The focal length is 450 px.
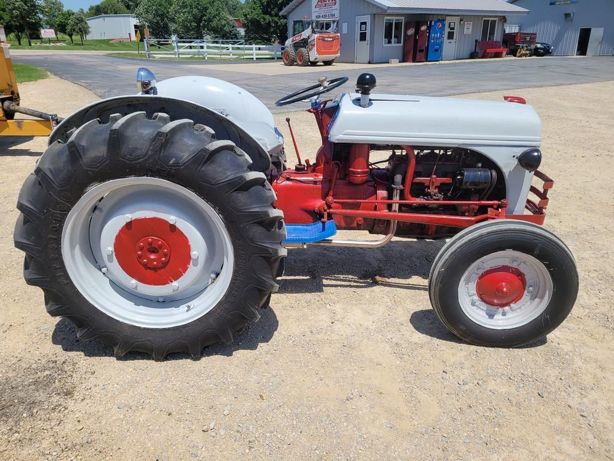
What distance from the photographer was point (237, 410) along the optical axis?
225 cm

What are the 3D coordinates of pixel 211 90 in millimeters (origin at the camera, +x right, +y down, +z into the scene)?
(-737, -1079, 3506)

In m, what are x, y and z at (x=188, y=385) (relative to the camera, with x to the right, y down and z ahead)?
(-0.63, 0.82, 2.40)

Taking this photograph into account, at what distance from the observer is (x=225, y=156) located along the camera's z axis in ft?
7.55

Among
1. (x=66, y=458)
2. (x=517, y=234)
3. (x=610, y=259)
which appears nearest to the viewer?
(x=66, y=458)

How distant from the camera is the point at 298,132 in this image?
8133mm

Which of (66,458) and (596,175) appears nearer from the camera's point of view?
(66,458)

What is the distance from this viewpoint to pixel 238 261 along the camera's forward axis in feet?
7.84

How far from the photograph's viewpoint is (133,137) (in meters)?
2.23

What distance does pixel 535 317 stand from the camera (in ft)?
8.62

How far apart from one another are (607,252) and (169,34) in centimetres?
5006

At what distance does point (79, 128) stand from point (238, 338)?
4.81 feet

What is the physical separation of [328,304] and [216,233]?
1060 mm

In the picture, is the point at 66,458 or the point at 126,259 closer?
the point at 66,458

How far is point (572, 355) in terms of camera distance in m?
2.66

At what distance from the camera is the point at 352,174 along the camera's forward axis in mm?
2971

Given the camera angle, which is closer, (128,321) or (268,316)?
(128,321)

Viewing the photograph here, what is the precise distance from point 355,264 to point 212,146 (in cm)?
188

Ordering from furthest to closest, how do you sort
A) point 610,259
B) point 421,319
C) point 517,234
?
point 610,259 > point 421,319 > point 517,234

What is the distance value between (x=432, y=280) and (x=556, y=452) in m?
0.98

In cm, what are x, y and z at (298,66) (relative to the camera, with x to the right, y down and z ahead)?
(-41, -834, 2314)

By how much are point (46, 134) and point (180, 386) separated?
6.14 metres

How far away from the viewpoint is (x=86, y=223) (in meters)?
2.50
